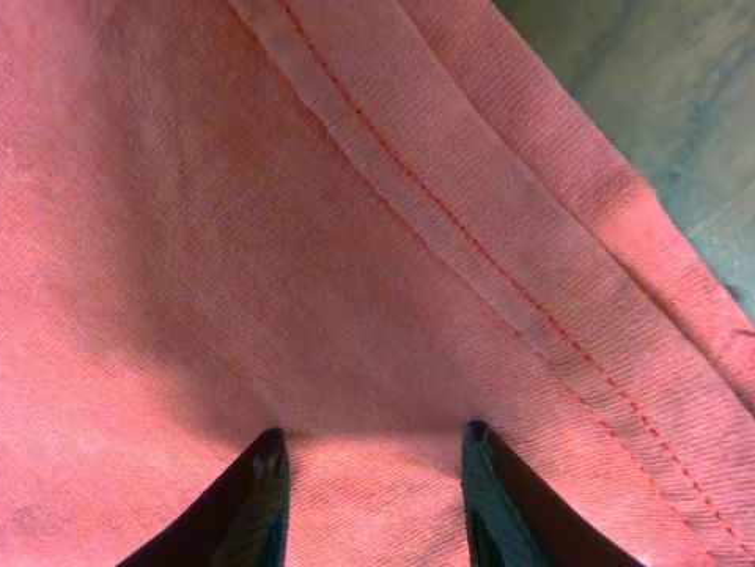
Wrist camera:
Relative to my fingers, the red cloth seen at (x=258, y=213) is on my left.
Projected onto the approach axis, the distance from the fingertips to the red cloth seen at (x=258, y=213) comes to 0.006 metres.
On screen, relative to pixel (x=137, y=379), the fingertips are lower.
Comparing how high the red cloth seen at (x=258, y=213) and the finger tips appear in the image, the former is higher.
